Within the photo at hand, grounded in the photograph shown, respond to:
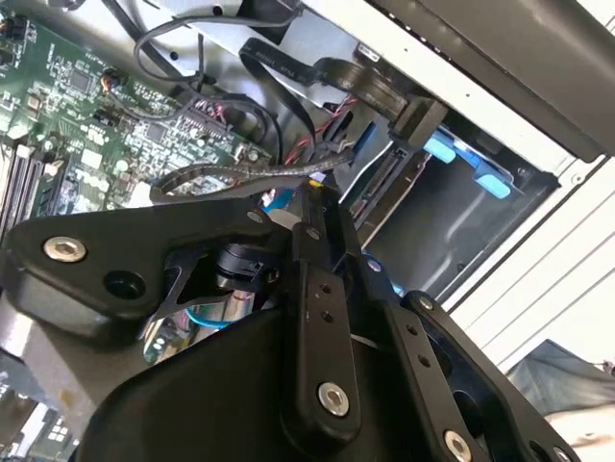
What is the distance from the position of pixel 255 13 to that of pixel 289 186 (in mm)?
82

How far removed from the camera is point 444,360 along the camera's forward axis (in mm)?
103

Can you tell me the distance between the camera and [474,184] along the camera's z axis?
0.691 ft

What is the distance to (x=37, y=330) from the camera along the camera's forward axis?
0.066 metres

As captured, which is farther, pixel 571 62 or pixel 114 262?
pixel 571 62

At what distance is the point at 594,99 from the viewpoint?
135 mm

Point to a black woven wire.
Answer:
(279, 171)

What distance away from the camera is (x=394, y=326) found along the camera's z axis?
0.092 meters

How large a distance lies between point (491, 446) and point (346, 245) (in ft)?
0.225

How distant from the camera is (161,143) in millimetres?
292

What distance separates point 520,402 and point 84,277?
98mm

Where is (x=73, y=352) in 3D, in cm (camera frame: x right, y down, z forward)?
(-4.1, 2.1, 6.6)

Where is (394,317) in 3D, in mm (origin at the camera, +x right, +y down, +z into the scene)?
(22, 22, 96)

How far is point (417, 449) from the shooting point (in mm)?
66

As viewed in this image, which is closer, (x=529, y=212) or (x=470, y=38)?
(x=470, y=38)

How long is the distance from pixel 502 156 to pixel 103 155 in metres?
0.279

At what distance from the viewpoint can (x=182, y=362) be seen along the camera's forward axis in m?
0.067

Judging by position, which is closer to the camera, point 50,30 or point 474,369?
point 474,369
